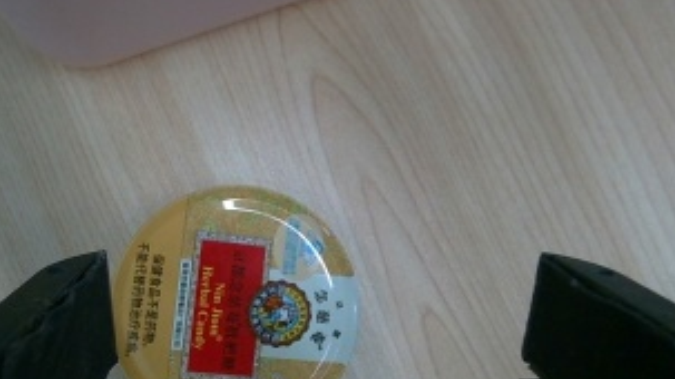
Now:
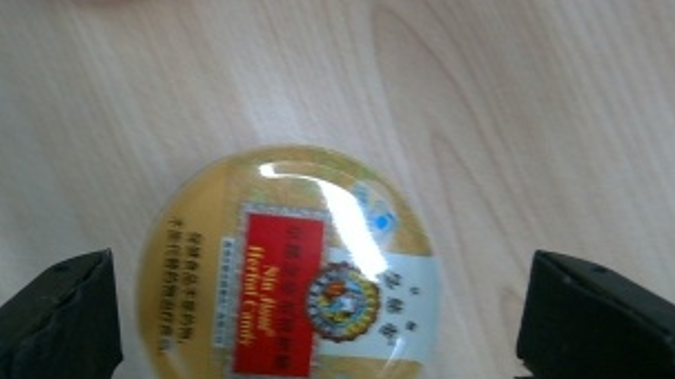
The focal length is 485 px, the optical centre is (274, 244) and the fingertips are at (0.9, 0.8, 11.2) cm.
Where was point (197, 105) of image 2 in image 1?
[165, 152]
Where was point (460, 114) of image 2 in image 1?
[384, 162]
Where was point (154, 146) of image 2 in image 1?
[128, 185]
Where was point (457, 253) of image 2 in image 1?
[383, 276]
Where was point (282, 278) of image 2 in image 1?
[230, 293]
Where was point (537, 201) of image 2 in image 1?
[450, 234]
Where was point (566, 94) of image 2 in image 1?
[472, 147]
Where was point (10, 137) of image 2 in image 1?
[6, 175]
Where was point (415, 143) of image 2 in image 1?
[347, 186]
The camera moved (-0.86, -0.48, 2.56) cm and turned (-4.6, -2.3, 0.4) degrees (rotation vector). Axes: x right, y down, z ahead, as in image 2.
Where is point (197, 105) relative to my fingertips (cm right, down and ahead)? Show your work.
Match in image 1: (165, 152)
Lens distortion: small
With the camera's turn undone = (165, 152) rotated by (4.6, 2.3, -0.4) degrees = (183, 113)
Disparity in x = 183 - 197 = -14 px
Pixels from centre = 183 - 274 = -91 px
Depth = (focal length * move right - pixels from centre * move ahead) / disparity = (485 * (-0.86) - (-91) * 2.56) / (-14) = (-417.1 - (-232.96)) / (-14) = -184.14 / (-14) = 13.2 cm
Right of the camera = (x - centre x) * depth / focal length = (197 - 274) * 13.2 / 485 = -2.1 cm
Down from the camera = (y - centre y) * depth / focal length = (105 - 244) * 13.2 / 485 = -3.8 cm
Offset = (right, down, depth) - fingertips = (-2.1, -3.8, 13.2) - (0.9, 0.8, 11.2) = (-3.0, -4.6, 2.0) cm
If I closed now, would that point be between the fingertips? no
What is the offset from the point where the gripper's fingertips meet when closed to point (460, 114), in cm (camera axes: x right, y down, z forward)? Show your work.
Match in image 1: (384, 162)
Lens distortion: small
With the camera's turn undone = (384, 162) rotated by (4.6, 2.3, -0.4) degrees = (406, 119)
Disparity in x = 406 - 460 = -54 px
Pixels from centre = 406 - 274 = 132 px
Depth = (focal length * move right - pixels from centre * move ahead) / disparity = (485 * (-0.86) - 132 * 2.56) / (-54) = (-417.1 - 337.92) / (-54) = -755.02 / (-54) = 14.0 cm
Right of the camera = (x - centre x) * depth / focal length = (460 - 274) * 14.0 / 485 = 5.4 cm
Down from the camera = (y - centre y) * depth / focal length = (114 - 244) * 14.0 / 485 = -3.8 cm
Offset = (right, down, depth) - fingertips = (5.4, -3.8, 14.0) - (0.9, 0.8, 11.2) = (4.5, -4.6, 2.8) cm
If I closed now, would that point be between the fingertips? no
